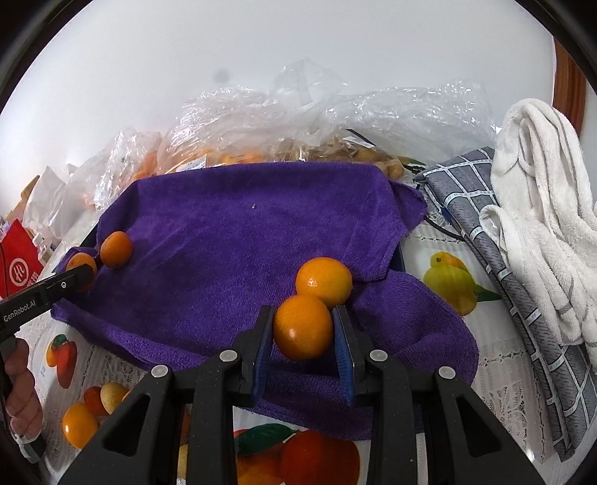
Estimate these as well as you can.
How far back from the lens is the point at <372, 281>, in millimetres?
152 mm.
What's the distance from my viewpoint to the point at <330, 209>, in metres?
0.220 m.
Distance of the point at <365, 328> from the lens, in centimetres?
13.3 cm.
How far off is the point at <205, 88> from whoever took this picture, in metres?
0.271 m.
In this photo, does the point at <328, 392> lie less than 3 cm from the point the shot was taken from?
No.
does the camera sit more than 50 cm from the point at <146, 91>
No.
